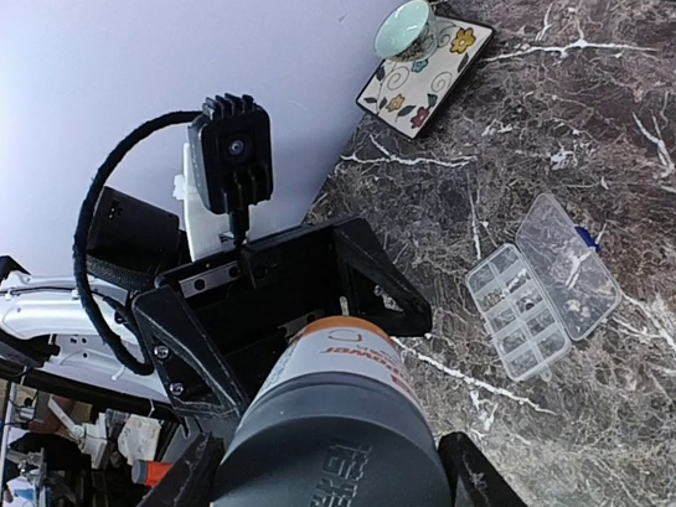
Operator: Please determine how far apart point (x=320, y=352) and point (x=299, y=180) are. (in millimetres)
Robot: 682
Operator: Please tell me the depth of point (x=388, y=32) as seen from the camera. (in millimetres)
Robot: 630
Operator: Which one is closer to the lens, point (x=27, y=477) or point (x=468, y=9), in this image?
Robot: point (x=468, y=9)
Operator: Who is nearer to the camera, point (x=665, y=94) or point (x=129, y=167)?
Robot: point (x=665, y=94)
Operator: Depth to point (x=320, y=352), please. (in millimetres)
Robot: 114
